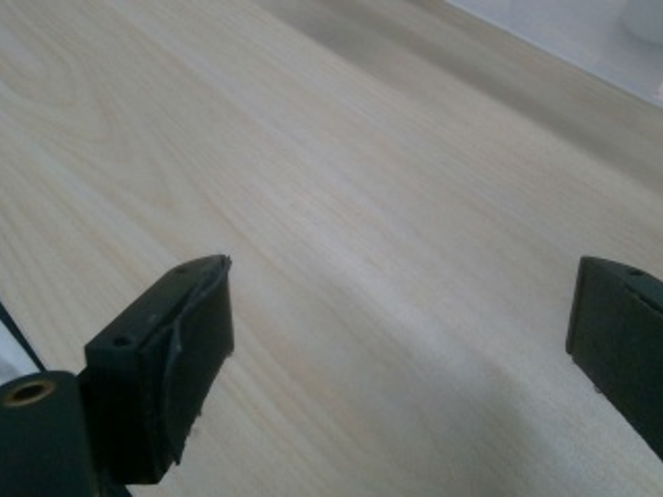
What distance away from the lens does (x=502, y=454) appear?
119 mm

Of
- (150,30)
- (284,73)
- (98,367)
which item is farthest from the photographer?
(150,30)

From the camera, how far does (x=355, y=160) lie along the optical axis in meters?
0.169

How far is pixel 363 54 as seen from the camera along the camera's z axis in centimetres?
19.4

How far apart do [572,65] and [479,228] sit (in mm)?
89

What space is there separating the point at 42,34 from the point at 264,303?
18.6 centimetres

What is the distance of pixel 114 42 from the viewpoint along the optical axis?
0.708 ft

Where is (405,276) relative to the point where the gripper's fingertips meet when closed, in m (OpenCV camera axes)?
(0.009, 0.003, 0.034)

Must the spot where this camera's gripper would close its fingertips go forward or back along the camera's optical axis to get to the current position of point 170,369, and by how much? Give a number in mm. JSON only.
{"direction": "back", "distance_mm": 42}

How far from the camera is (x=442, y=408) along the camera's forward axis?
126 mm

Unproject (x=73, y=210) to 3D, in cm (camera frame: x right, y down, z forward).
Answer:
(-9.6, -1.4, 17.3)

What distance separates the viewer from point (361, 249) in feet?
0.499

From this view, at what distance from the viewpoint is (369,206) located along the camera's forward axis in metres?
0.159

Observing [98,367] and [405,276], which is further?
[405,276]

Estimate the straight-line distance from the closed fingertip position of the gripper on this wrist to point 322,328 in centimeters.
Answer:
3.9

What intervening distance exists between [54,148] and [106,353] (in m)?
0.160

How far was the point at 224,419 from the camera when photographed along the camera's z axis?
132 millimetres

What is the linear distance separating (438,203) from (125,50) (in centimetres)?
16.2

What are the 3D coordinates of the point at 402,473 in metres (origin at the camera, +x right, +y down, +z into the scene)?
(0.019, 0.061, 0.120)

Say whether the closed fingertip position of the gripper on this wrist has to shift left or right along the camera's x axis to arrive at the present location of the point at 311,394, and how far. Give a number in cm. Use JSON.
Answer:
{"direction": "left", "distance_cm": 2.1}

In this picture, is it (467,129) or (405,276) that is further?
(467,129)

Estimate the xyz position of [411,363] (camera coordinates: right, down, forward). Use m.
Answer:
(0.024, 0.034, 0.133)

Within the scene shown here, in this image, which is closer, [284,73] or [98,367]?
[98,367]

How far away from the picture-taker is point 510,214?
0.152 meters

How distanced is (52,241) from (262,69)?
0.107 m

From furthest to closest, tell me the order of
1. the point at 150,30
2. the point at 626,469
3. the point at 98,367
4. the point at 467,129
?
the point at 150,30 → the point at 467,129 → the point at 626,469 → the point at 98,367
